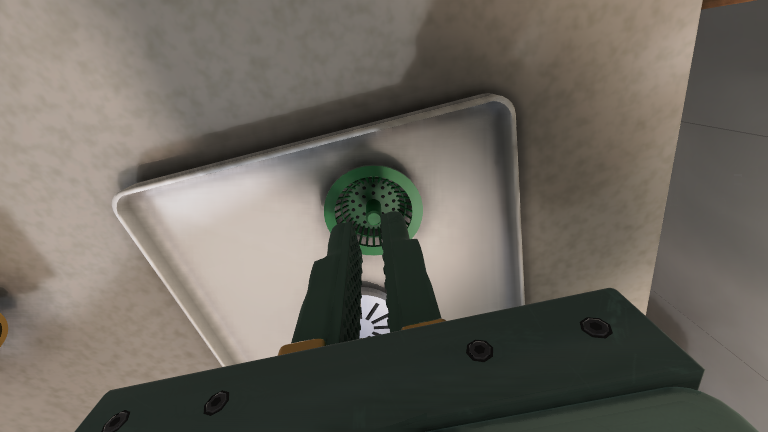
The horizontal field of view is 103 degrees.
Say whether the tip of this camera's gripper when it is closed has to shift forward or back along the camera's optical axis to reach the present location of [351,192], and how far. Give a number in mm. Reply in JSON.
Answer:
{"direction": "forward", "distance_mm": 28}

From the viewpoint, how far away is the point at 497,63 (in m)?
0.161

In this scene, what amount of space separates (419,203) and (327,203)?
0.169 feet

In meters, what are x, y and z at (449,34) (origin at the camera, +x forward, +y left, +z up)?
(0.154, -0.033, 0.090)

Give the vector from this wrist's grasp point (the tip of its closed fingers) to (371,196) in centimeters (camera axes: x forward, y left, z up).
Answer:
(3.2, 0.1, 2.1)

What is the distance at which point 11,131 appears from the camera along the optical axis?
0.538 feet

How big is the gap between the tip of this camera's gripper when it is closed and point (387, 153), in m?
0.051

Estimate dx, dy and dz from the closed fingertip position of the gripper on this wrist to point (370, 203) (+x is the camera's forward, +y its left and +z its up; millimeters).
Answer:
(26, 1, 16)

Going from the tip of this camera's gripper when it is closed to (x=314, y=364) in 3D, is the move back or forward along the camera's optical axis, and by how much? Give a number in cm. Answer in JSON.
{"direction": "back", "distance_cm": 9.1}

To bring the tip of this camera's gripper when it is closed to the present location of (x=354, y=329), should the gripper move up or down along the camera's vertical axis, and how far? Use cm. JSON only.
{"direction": "down", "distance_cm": 2.9}

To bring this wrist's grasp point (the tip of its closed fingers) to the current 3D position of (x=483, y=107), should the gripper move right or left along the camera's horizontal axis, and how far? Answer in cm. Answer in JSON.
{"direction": "right", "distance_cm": 6.0}

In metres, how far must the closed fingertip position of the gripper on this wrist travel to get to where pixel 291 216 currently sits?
0.063

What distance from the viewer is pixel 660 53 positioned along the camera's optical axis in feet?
0.532

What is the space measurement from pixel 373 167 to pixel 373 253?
5.4 cm

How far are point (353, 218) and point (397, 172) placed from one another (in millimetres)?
43

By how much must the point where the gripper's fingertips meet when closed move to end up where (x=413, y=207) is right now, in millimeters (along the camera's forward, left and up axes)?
(23, -23, 14)

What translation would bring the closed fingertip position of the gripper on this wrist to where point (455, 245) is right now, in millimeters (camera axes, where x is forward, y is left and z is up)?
(51, -54, -10)

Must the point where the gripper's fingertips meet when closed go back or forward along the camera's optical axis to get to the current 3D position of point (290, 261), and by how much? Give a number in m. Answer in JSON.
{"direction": "forward", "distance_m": 0.051}

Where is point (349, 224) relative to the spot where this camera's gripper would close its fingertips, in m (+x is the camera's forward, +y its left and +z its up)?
(-0.007, 0.010, 0.005)

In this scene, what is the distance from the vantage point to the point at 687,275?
945 millimetres
